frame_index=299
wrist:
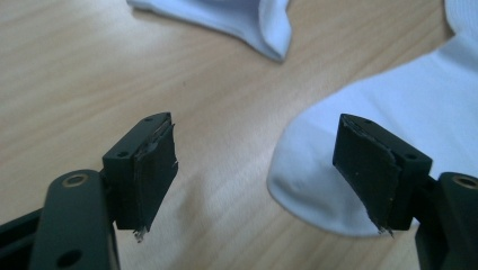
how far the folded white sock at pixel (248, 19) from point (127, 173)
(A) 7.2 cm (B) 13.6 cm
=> B
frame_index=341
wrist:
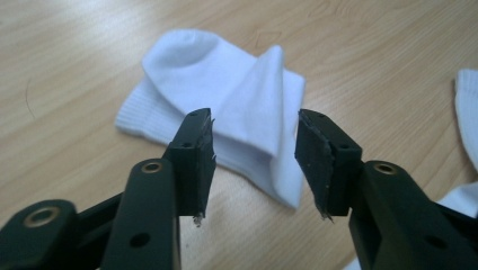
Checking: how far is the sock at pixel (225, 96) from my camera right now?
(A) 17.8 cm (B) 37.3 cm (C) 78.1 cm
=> A
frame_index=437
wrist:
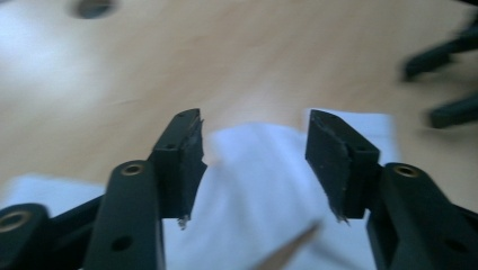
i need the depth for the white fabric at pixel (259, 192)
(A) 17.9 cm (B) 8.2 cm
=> A
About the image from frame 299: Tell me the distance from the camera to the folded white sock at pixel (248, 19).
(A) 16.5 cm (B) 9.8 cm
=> A
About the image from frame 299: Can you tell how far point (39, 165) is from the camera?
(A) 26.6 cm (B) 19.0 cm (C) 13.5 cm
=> C
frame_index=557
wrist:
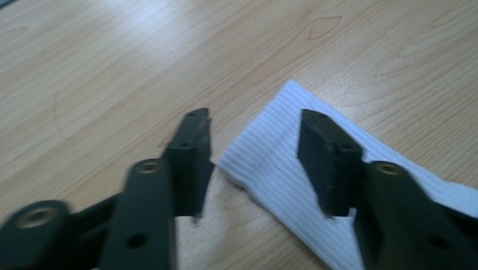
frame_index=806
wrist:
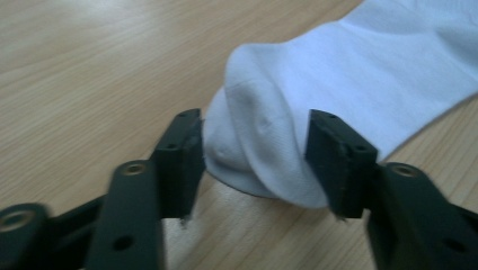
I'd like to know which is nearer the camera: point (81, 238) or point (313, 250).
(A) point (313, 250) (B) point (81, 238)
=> B
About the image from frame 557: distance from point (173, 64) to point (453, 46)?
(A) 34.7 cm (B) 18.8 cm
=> B
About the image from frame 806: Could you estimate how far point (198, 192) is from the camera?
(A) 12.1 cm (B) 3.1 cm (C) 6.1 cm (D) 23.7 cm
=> A
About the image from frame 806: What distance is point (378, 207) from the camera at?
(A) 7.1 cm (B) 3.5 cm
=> A
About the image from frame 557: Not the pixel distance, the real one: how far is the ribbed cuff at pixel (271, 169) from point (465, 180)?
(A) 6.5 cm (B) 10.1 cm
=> B
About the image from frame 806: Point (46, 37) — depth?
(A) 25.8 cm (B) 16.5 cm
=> B
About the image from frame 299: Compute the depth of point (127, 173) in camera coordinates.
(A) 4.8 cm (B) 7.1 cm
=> B
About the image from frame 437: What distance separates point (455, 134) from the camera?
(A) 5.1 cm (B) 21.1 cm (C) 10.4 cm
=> B
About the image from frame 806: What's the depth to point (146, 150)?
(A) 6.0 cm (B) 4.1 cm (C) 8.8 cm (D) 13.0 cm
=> D
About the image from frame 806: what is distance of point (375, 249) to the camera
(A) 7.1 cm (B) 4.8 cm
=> A
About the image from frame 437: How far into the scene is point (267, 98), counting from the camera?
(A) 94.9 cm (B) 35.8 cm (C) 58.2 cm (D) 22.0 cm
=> D
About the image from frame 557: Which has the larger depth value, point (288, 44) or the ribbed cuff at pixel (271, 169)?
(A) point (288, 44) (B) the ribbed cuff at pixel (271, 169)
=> A
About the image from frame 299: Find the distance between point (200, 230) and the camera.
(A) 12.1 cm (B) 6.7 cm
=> A
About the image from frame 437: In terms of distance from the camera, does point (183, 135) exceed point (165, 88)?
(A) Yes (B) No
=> B
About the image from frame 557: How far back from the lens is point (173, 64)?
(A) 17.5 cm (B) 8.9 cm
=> A
